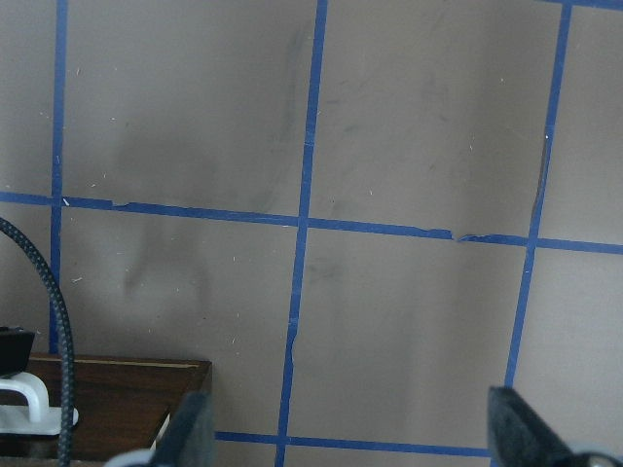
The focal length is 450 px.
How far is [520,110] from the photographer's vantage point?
443mm

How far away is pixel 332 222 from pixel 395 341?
0.142 m

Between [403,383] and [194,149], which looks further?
[403,383]

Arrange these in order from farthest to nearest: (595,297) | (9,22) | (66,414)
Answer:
(595,297)
(9,22)
(66,414)

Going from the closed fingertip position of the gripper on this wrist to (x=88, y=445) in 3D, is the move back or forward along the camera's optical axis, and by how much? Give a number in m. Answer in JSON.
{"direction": "forward", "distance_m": 0.183}

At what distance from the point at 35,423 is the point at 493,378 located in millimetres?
426

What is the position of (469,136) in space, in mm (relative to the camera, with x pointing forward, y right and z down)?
(445, 155, -97)

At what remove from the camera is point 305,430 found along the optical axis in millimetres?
483

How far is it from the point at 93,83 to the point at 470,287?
422 mm

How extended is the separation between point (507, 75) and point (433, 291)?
225 millimetres

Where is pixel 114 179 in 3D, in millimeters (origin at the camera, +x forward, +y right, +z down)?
(441, -194, -55)

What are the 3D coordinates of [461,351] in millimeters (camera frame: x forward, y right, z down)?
(477, 157, 123)

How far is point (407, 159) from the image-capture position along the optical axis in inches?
17.57

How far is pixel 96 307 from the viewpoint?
1.504 ft

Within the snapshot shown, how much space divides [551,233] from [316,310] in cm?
25.3

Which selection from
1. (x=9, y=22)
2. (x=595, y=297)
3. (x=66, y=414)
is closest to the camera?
(x=66, y=414)

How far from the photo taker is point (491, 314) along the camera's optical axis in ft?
1.548

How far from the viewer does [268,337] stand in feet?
1.535

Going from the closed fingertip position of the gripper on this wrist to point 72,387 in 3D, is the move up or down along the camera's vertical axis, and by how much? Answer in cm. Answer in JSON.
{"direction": "down", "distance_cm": 5.2}

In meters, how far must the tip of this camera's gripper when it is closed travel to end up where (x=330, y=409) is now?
0.345

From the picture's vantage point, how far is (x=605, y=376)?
48.6cm

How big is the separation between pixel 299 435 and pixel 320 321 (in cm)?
12.8

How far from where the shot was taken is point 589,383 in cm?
48.7

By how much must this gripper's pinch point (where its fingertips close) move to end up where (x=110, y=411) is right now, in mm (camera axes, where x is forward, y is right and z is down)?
(225, -185, 93)

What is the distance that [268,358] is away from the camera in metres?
0.471

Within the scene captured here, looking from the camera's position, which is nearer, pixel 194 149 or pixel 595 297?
pixel 194 149

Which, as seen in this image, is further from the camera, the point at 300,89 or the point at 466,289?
the point at 466,289
